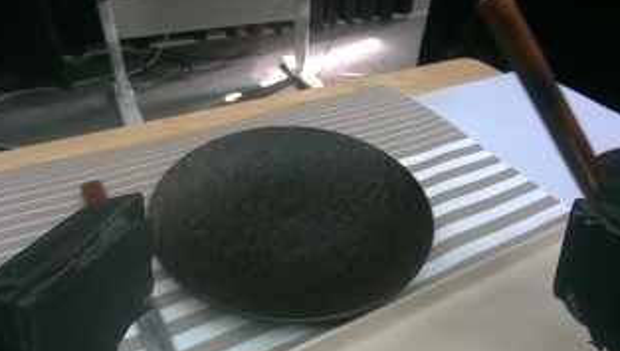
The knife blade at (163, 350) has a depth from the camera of 24.5 centimeters.
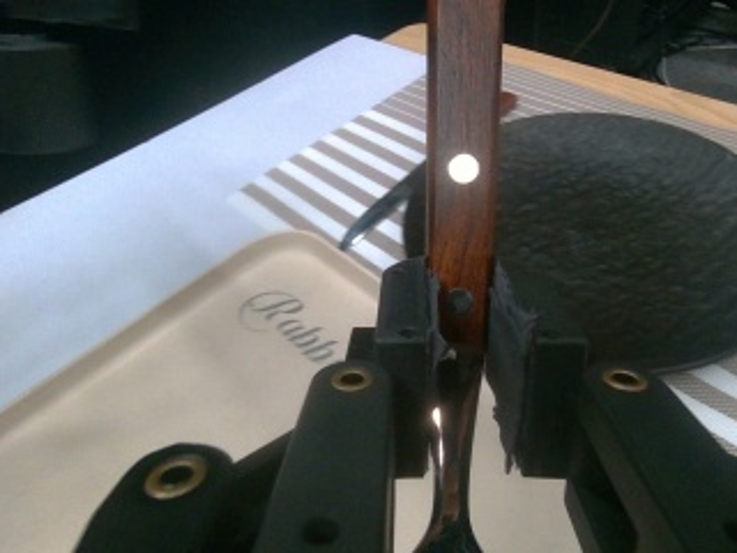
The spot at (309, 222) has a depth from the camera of 34.4 centimeters.
